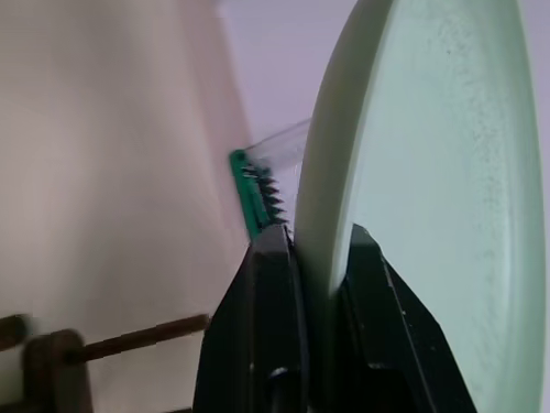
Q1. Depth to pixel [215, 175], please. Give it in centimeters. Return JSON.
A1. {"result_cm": 53.0}

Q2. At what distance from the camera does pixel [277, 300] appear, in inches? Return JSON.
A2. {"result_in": 2.6}

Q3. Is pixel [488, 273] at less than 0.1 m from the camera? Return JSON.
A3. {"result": false}

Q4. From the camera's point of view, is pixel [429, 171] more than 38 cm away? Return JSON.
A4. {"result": false}

